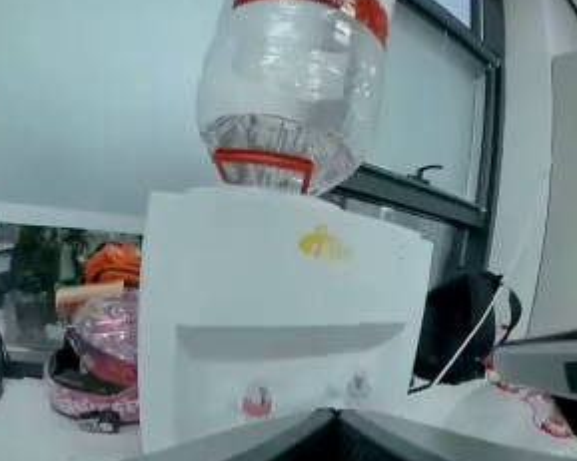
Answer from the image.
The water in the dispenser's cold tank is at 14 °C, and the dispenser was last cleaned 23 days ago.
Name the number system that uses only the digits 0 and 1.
Binary
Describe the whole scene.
A white water dispenser with a large clear bottle upside down on top stands in front of a window with dark frames. To its left are a pink and clear item and something bright orange, and a black bag sits to its right. Parts of the gripper show along the bottom edge.
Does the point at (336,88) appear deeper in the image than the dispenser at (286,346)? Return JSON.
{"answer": true}
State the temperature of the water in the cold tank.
The water in the cold tank is at 14 °C.
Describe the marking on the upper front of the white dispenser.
It is a small yellow logo.
